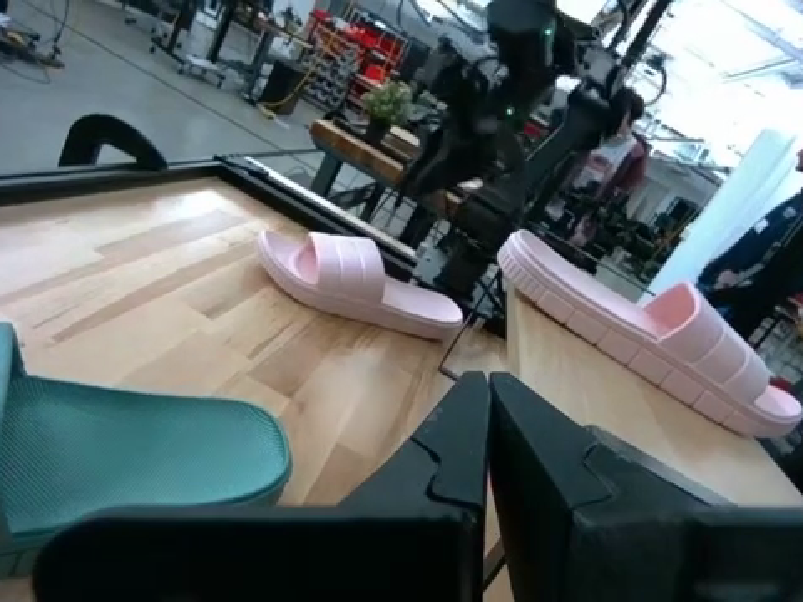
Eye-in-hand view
To crop away whatever lies beyond the teal slide @ column 39, row 450, on the side opposite the pink slide @ column 327, row 268, which edge of the image would you trim, left or right? Answer: Left
If something were placed exactly halfway between the teal slide @ column 39, row 450 and the pink slide @ column 327, row 268, would it appear to the left of the teal slide @ column 39, row 450? Answer: No
If someone said the pink slide @ column 327, row 268 is farther from the camera than the teal slide @ column 39, row 450, would they be right or wrong? Answer: Right
